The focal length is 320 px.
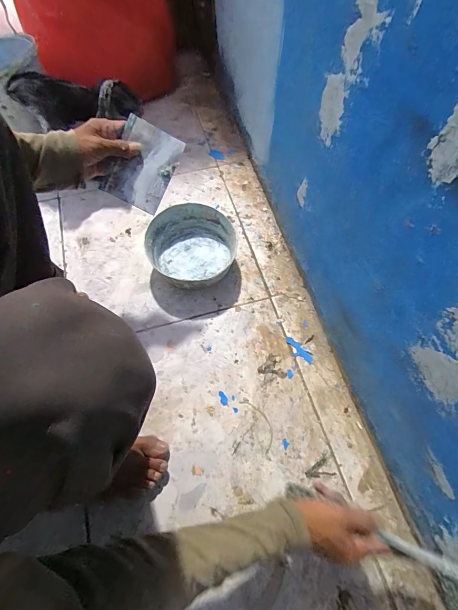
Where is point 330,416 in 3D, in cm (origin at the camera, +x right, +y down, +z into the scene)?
(17.9, 19.6, 56.9)

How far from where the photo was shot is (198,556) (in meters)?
0.343

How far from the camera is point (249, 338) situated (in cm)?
63.0

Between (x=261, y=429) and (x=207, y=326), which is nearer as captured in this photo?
(x=261, y=429)

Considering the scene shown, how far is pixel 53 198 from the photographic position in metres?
0.806

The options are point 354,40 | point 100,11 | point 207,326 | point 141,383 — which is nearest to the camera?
point 141,383

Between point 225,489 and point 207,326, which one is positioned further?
point 207,326

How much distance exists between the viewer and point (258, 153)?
2.703 feet

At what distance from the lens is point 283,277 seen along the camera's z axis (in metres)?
0.698

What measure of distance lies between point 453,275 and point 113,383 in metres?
0.317

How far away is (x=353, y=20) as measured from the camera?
14.74 inches

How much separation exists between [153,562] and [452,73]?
0.529m

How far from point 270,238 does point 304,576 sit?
2.015 feet

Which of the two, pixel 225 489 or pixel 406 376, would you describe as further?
pixel 225 489

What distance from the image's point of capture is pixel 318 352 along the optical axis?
61.8cm

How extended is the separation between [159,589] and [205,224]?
616 mm

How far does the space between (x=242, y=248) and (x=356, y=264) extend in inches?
12.25

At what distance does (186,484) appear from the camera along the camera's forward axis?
0.519 metres

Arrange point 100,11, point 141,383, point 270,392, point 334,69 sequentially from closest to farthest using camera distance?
point 141,383
point 334,69
point 270,392
point 100,11

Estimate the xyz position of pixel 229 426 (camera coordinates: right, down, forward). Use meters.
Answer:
(0.001, 0.211, 0.559)

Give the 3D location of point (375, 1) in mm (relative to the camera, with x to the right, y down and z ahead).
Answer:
(149, -308, 328)

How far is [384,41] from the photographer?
1.083 ft

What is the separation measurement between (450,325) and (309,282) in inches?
13.80
